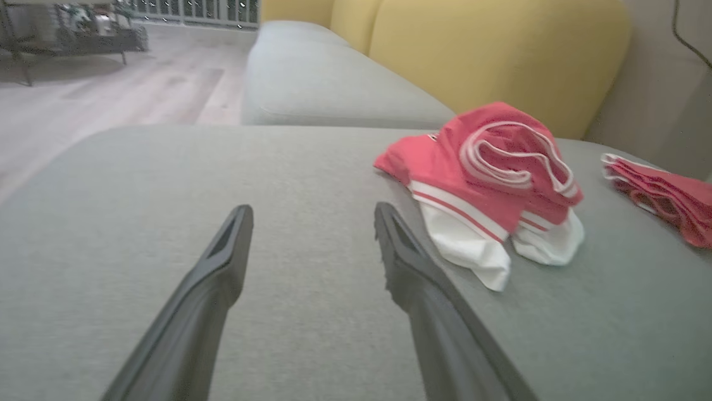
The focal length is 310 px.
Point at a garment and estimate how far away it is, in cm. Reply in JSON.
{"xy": [485, 183], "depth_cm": 27.0}
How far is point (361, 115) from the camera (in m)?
0.728
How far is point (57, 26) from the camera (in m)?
2.560
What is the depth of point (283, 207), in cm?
31.2
